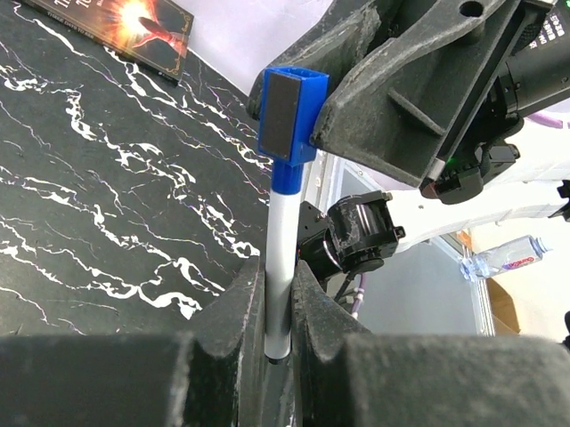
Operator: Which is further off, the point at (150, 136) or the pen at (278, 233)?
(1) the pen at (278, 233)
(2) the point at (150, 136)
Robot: 2
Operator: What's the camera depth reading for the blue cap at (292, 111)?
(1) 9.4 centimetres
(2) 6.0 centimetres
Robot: 1
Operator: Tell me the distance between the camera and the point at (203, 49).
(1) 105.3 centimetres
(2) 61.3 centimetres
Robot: 2
